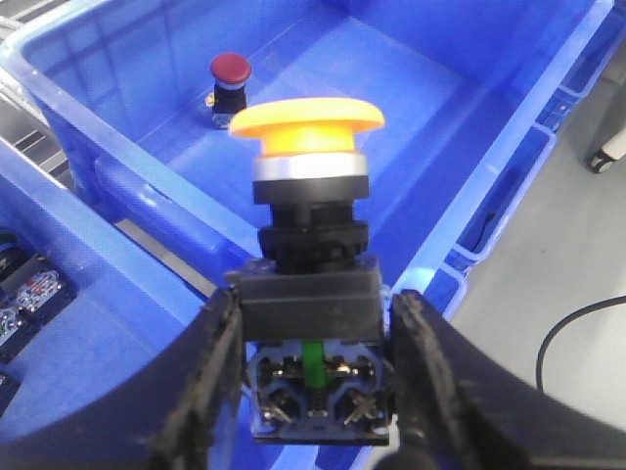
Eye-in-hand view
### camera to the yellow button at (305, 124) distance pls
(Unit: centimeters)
10.9 centimeters or so.

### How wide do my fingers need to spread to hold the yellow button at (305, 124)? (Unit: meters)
Best guess: 0.012 meters.

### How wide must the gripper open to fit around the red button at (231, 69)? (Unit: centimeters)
I'd estimate 3.8 centimeters.

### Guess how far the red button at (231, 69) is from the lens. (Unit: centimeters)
Estimated at 45.7 centimeters.

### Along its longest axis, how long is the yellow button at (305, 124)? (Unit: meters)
Probably 0.037 meters.

